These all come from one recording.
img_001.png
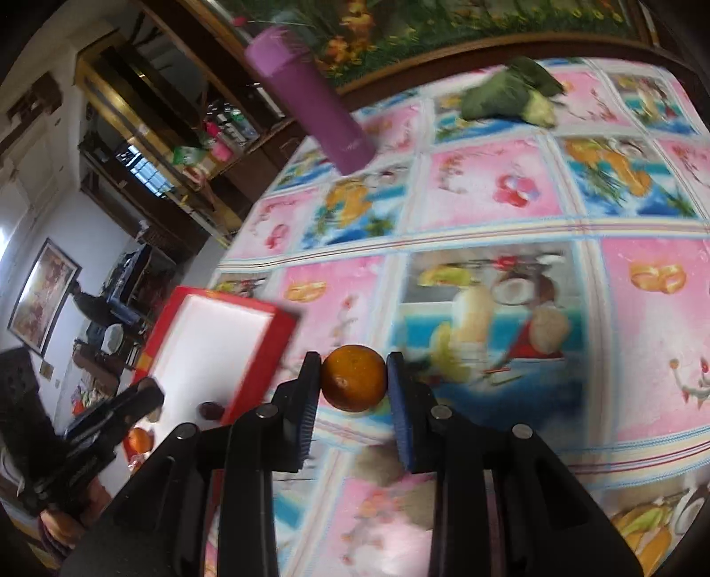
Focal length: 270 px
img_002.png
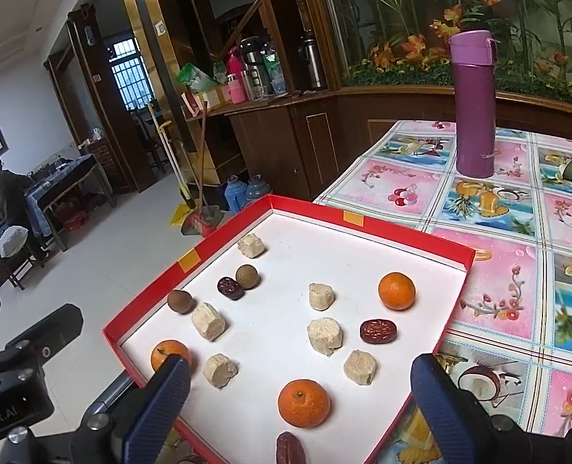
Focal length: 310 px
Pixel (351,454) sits 15.7 centimetres from the camera.
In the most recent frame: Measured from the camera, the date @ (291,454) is 15.6 centimetres away.
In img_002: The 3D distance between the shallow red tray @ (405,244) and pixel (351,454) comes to 20.7 centimetres.
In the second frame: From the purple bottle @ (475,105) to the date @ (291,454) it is 45.3 centimetres.
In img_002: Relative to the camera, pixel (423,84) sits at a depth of 115.7 centimetres.
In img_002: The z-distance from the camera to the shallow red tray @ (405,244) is 30.0 centimetres.
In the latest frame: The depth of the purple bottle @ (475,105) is 35.3 centimetres.
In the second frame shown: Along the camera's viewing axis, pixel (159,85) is 198.8 centimetres out.
